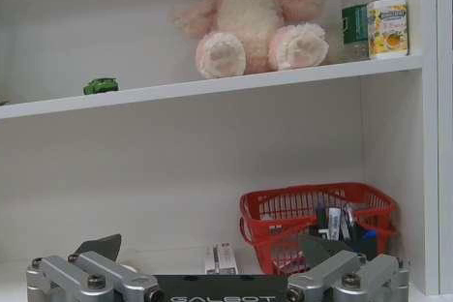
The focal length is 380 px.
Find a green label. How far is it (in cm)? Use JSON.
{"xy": [354, 15], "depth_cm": 58.0}
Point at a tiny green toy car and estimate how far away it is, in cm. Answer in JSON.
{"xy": [103, 85], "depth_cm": 58.2}
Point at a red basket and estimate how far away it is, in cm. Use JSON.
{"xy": [279, 256], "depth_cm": 62.8}
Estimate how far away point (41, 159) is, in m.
0.817
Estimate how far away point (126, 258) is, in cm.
80.5
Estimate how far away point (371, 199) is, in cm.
70.9
